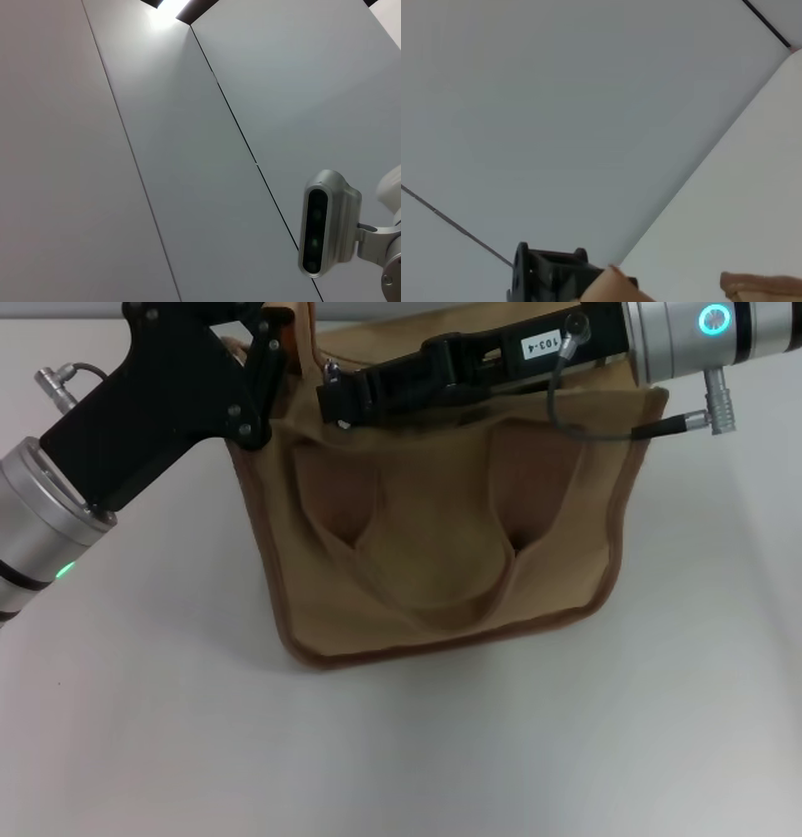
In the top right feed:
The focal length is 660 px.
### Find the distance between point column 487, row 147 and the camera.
Approx. 70 cm

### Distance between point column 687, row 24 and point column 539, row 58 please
Approx. 17 cm

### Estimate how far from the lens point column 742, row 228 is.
Approx. 64 cm

